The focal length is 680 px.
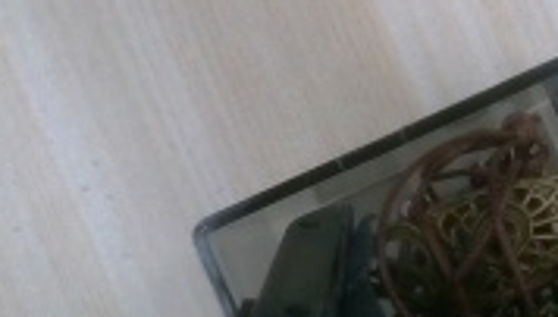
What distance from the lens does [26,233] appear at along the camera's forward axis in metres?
0.169

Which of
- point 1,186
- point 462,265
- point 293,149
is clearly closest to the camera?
point 462,265

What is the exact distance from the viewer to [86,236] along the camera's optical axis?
0.165 metres

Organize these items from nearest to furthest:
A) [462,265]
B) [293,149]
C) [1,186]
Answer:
[462,265]
[293,149]
[1,186]

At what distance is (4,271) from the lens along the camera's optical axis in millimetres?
171

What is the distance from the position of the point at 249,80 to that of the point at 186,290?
0.161ft

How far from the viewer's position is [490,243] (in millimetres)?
89

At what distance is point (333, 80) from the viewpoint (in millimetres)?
147

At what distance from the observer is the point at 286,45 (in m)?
0.150

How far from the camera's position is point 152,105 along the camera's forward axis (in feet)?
0.523

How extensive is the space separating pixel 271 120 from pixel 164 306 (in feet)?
0.161

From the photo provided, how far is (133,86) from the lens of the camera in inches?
6.33

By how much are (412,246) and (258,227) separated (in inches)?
2.48

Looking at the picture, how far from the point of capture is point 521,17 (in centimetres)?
13.5

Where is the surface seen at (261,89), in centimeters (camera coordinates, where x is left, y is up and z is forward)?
(0.3, 1.5, 15.2)

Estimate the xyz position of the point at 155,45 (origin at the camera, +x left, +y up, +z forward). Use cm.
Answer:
(2.6, 2.4, 15.9)

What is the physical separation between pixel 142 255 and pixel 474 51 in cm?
8.6

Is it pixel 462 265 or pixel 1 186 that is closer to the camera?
pixel 462 265

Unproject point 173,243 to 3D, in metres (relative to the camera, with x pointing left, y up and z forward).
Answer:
(0.023, -0.019, 0.158)

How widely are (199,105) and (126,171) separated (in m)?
0.023
